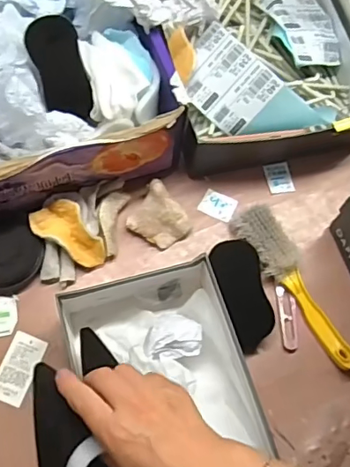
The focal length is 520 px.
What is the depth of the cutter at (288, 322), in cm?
65.3
